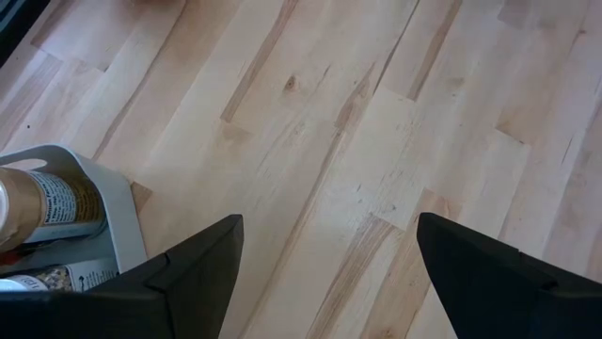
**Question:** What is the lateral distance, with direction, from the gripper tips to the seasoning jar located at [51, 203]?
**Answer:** Should be 192 millimetres to the left.

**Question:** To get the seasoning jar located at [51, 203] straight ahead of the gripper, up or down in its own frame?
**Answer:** It's down in the gripper's frame.

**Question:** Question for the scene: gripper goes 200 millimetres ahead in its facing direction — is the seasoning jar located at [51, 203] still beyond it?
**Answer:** no

